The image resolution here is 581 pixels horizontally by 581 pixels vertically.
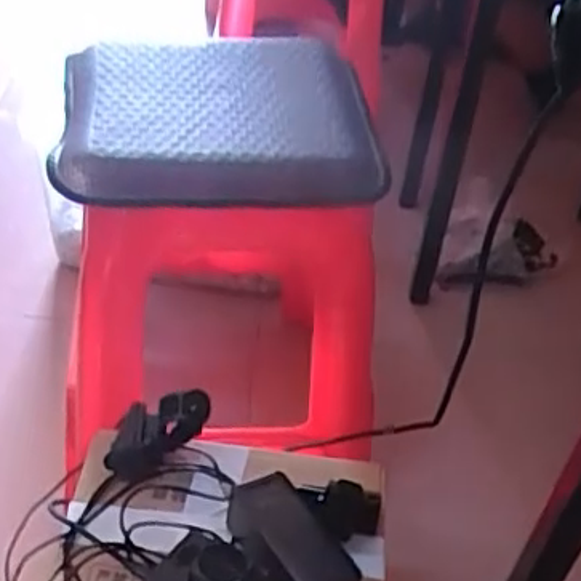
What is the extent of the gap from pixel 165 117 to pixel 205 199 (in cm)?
11.4

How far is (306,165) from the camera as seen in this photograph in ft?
2.892

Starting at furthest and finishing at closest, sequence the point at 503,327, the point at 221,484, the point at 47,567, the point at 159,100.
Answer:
the point at 503,327
the point at 159,100
the point at 221,484
the point at 47,567

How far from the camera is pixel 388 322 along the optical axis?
5.124 ft

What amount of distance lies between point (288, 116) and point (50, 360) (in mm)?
691

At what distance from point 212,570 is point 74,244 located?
88.6cm

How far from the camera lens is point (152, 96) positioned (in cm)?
96.9

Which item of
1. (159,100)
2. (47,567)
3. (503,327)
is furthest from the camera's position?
(503,327)

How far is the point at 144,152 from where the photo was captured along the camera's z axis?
2.902ft

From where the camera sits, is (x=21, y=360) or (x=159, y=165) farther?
(x=21, y=360)

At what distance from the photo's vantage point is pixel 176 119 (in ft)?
3.110

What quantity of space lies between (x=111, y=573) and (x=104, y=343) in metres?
0.400

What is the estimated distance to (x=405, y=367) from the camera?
1548 mm

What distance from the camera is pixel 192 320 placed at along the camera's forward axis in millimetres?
1587

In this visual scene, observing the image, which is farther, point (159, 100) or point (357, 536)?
point (159, 100)

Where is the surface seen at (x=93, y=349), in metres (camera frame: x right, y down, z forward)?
(-0.237, 0.071, 1.062)

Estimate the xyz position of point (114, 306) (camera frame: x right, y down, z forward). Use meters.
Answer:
(-0.205, 0.019, 1.034)

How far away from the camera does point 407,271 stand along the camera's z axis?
1605mm

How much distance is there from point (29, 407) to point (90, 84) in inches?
25.70

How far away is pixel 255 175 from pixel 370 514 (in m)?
0.345

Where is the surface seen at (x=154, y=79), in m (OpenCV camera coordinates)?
(-0.150, -0.228, 1.012)

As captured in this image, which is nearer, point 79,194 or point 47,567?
point 47,567

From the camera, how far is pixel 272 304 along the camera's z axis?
60.23 inches
